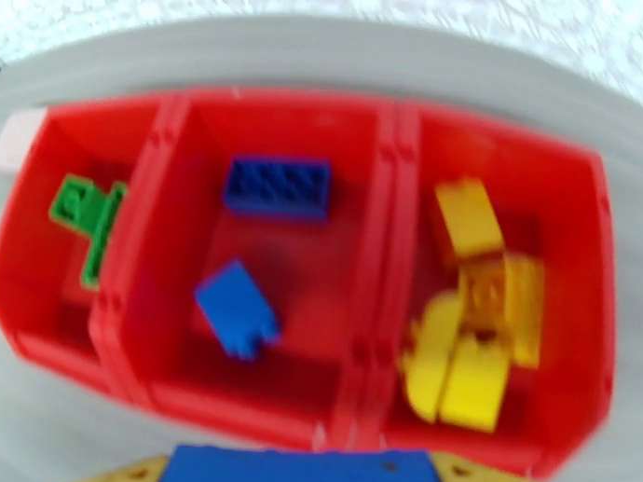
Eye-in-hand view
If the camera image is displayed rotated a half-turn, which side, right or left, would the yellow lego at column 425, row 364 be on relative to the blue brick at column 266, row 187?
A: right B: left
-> B
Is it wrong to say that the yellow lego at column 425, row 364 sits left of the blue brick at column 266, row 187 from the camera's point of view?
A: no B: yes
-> B
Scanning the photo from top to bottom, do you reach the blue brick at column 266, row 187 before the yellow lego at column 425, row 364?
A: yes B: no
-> A
